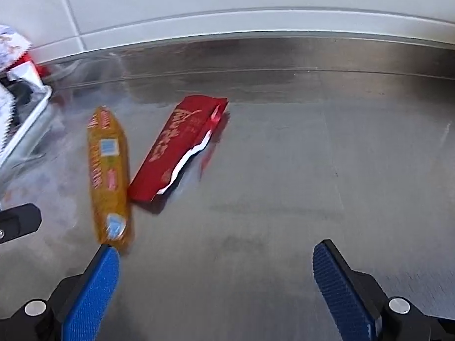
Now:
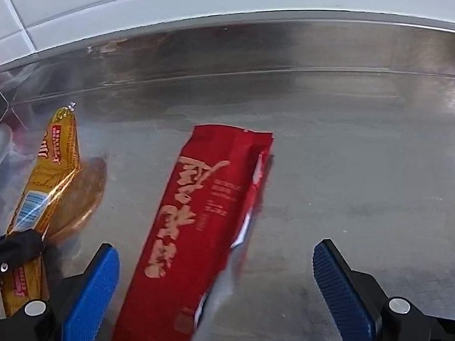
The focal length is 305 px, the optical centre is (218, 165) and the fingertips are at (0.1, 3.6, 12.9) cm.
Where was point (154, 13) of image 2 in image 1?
[170, 31]
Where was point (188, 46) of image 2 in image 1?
[197, 53]
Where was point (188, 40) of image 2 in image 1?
[192, 49]
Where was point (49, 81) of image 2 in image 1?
[88, 73]
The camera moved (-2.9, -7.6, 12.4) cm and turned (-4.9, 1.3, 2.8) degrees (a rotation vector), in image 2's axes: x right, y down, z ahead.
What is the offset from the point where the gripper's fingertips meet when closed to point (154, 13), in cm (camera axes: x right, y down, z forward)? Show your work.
In image 1: (170, 31)
Lens distortion: too large to triangulate
Depth ≈ 22.2 cm
Right of the camera ≈ -5.2 cm
Down from the camera ≈ -12.4 cm
From the fingertips = (right, down, depth) − fingertips = (-5.2, -12.4, 22.2) − (0.1, 3.6, 12.9) = (-5.3, -16.0, 9.3) cm
Between the fingers? no
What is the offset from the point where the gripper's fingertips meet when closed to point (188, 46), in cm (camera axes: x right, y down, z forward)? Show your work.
In image 1: (197, 53)
Lens distortion: too large to triangulate
Depth ≈ 23.8 cm
Right of the camera ≈ -2.5 cm
Down from the camera ≈ -9.9 cm
From the fingertips = (right, down, depth) − fingertips = (-2.5, -9.9, 23.8) − (0.1, 3.6, 12.9) = (-2.6, -13.5, 10.9) cm
Between the fingers? no
